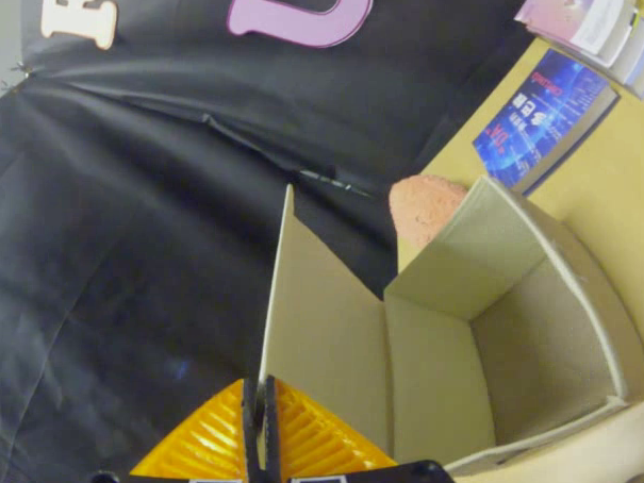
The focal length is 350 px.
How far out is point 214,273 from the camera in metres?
0.67

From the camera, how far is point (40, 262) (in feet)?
1.61

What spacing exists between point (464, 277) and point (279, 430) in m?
0.35

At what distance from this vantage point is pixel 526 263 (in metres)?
0.38

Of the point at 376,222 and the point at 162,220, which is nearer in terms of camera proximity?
the point at 162,220

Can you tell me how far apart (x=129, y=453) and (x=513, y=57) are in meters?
1.18

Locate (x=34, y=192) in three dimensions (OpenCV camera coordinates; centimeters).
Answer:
(-59.5, -12.7, 54.7)

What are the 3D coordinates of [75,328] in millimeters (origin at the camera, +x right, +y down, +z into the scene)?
(-414, 173, 470)

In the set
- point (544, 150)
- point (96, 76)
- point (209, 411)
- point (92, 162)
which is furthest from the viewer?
point (96, 76)

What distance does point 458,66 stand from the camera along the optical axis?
0.67 meters

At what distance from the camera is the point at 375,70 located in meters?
0.71

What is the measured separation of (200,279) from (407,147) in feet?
2.08

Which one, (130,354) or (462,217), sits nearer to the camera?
(462,217)

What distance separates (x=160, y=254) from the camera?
628 mm

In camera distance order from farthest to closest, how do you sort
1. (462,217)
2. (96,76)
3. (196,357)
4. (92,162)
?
(96,76) → (92,162) → (196,357) → (462,217)

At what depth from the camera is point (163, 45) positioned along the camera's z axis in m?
0.68

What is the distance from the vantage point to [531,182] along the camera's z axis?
42.8 centimetres

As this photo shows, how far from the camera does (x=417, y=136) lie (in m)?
0.84

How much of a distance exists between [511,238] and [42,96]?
1.16 m

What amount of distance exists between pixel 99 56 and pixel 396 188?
2.864ft

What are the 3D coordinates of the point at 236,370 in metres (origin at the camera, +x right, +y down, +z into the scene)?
(-0.151, 0.278, 0.597)

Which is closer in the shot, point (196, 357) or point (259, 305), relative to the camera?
point (196, 357)

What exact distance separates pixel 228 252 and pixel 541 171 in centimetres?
60.2
